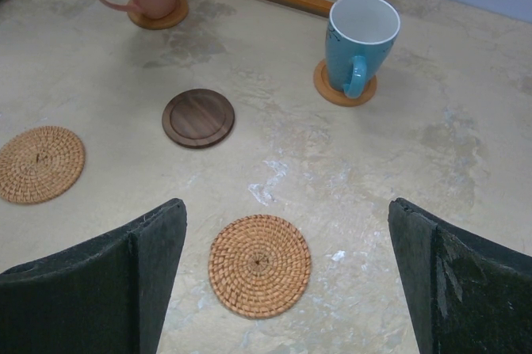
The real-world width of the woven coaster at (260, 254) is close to 10.5 cm.
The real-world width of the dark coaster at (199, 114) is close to 8.9 cm.
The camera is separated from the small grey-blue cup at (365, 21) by 42.3 cm.
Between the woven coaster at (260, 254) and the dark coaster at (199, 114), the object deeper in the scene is the dark coaster.
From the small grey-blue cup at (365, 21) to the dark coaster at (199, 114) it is 23.6 cm.
